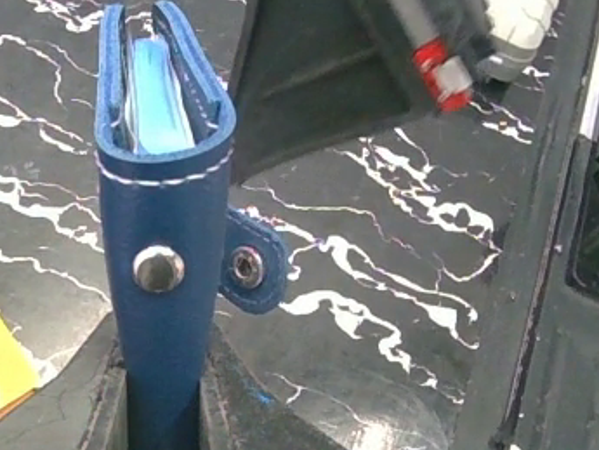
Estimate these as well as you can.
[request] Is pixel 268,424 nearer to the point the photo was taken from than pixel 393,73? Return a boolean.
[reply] True
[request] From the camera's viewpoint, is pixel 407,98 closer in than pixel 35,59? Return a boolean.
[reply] True
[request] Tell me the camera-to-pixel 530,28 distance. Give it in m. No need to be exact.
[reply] 0.57 m
